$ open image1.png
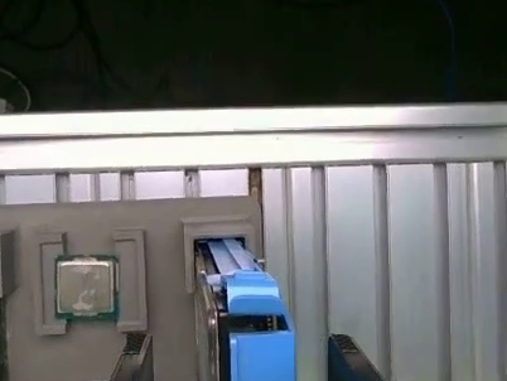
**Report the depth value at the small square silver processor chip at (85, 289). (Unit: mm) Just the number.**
287

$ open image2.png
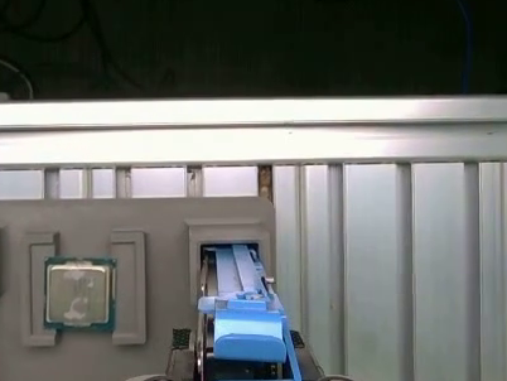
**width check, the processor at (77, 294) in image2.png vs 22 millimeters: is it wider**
Yes.

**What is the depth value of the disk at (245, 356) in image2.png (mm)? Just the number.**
129

